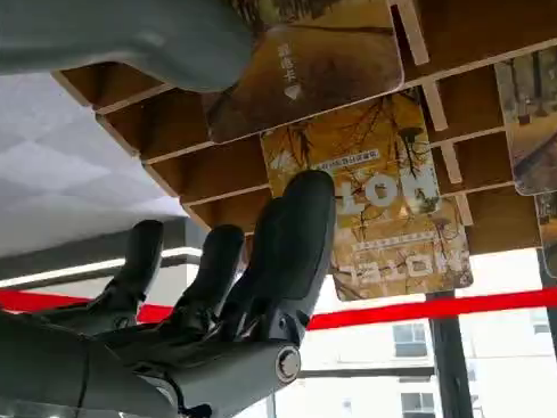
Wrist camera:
Tell me if the spot at (400, 155) is nearer to the camera than 30 centimeters. True or false? True.
At what distance from the camera does the spot at (429, 237) appear? Give it in cm. 19.1
Give me the range from the camera to the spot at (555, 205). Give it in cm. 17.6
Kindly provide the distance between the spot at (239, 204) and the spot at (400, 155). Give it in cm. 7.2
I'd like the distance from the camera to the spot at (501, 197). Give it in cm. 19.0
For the spot at (251, 90) and the spot at (239, 204), whose distance to the camera is larger? spot at (239, 204)
Next, the distance between the spot at (429, 237) and the spot at (501, 197). Give it in cm. 2.9
Tell me if the spot at (236, 101) is beyond 6 centimeters from the camera. True or false? True.
